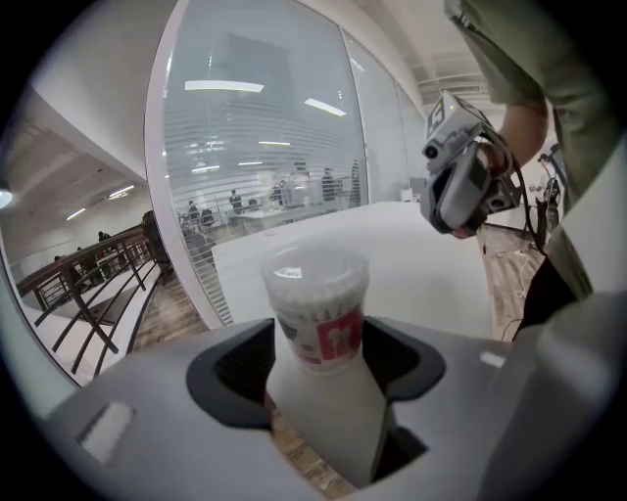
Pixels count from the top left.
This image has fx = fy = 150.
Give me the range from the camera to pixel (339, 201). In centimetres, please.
81.2

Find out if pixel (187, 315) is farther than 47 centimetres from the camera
Yes.

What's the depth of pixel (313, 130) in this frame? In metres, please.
0.602

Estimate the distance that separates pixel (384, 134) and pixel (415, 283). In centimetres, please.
141.5

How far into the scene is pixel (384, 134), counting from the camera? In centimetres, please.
101.0

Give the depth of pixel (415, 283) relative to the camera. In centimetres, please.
15.7

